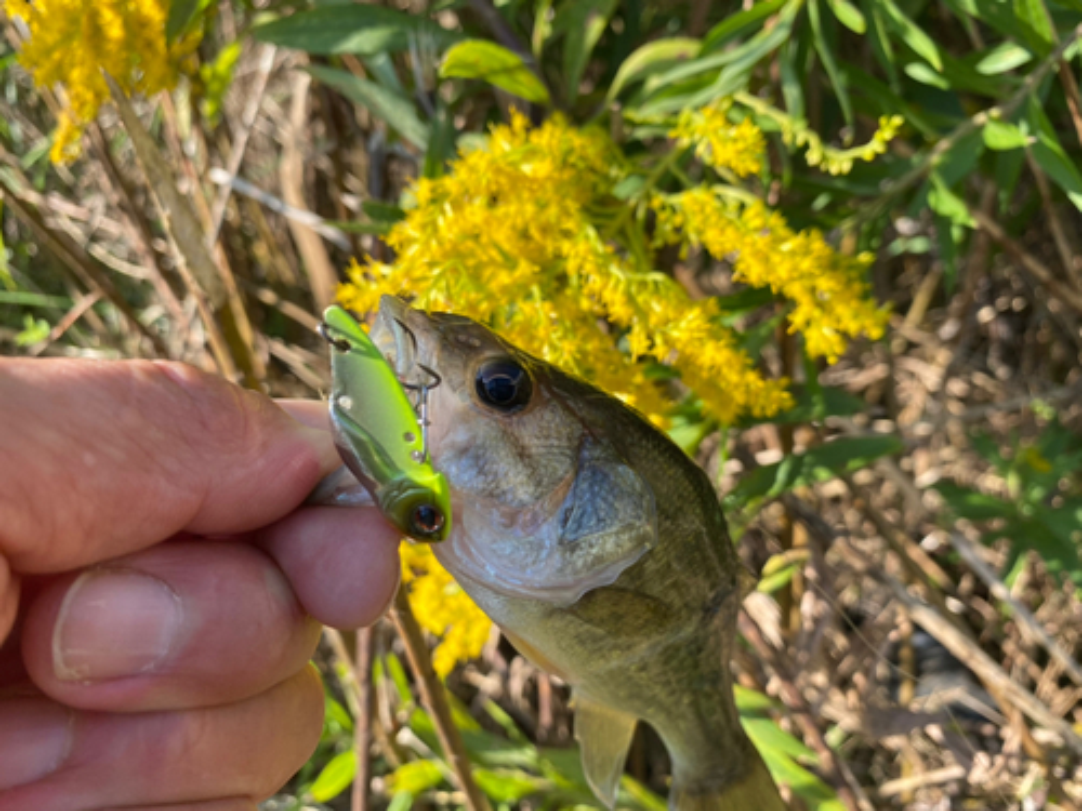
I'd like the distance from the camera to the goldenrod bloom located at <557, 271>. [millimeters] Approximately 248 millimeters.
